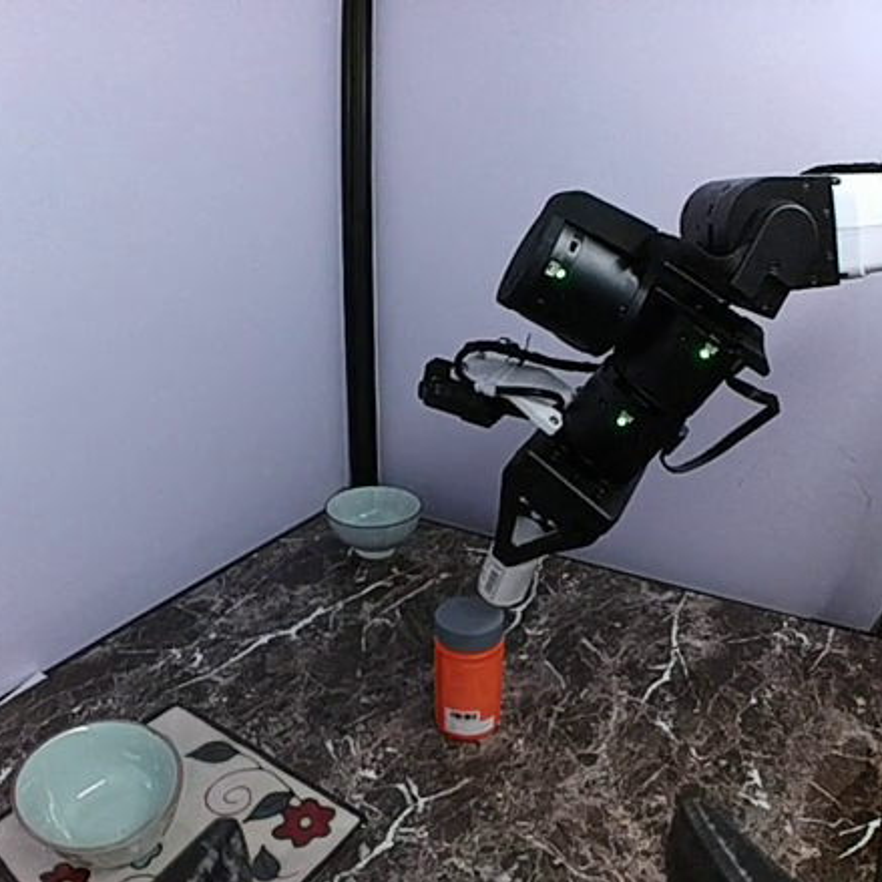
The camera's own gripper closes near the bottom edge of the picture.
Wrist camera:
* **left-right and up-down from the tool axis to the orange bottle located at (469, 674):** 0.009 m to the right, 0.241 m down
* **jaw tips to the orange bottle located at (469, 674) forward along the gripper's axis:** 0.334 m
